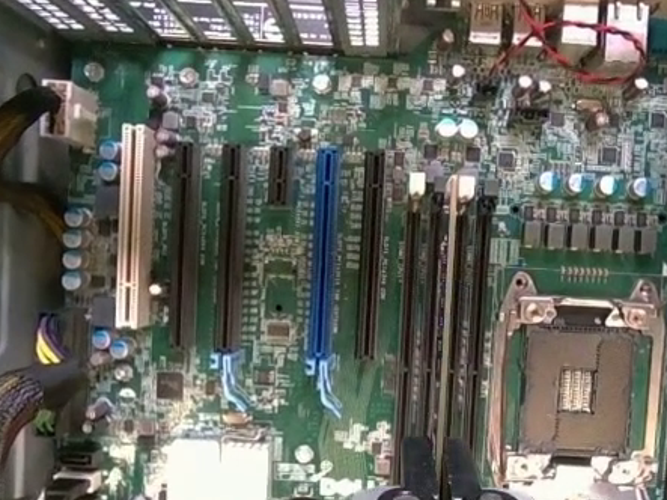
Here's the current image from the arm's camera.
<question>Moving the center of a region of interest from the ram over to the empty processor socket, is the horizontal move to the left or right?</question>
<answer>right</answer>
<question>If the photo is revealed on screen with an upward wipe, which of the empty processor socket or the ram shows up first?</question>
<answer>the empty processor socket</answer>
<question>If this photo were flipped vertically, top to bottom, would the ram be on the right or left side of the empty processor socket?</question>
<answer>left</answer>
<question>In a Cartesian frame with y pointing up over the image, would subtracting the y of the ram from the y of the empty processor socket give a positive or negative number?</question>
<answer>negative</answer>
